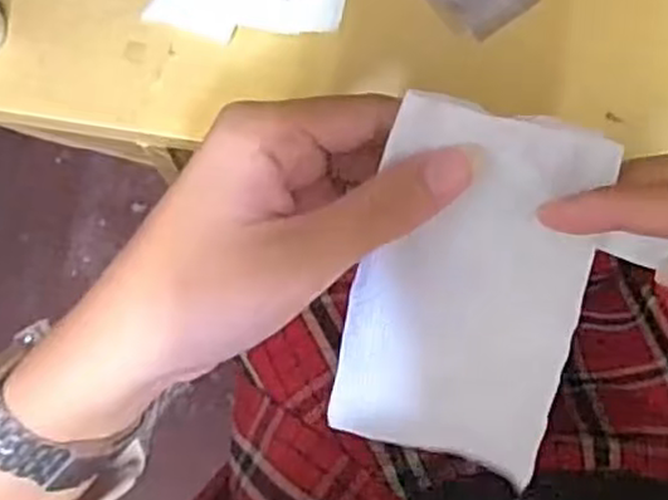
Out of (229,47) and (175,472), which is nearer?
(229,47)

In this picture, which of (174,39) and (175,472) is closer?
(174,39)

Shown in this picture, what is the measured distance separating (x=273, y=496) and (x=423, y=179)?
0.32 m

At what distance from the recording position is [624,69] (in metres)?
0.46

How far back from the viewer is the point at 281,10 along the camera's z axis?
0.49m

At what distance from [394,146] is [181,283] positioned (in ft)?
0.23

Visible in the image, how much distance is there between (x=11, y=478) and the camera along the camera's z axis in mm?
258

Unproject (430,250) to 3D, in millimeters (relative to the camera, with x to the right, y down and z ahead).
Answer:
(30, 0, 243)

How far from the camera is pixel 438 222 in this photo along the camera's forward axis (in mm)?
240

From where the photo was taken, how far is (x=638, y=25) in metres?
0.47

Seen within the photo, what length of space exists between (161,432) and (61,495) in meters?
0.74

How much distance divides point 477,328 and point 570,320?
28 millimetres

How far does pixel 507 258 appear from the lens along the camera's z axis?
23.7 centimetres

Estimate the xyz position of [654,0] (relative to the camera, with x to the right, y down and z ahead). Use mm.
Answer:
(200, -156, 468)

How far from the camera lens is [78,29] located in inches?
20.62

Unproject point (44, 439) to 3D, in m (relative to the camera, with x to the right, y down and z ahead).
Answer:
(-0.083, 0.054, 0.251)

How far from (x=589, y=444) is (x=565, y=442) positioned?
0.01 meters

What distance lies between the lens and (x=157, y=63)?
507mm

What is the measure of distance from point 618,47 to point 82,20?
34.2 centimetres

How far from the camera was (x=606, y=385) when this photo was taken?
1.737 ft
